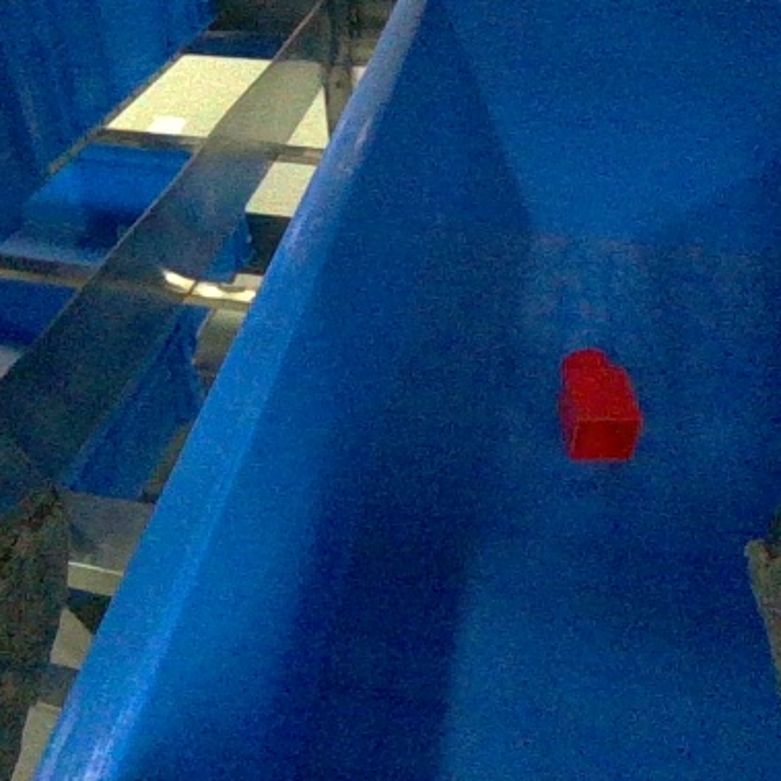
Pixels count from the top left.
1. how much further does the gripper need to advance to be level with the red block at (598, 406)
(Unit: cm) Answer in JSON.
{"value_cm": 26.3}
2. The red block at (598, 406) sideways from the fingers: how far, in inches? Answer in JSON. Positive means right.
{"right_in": 4.7}
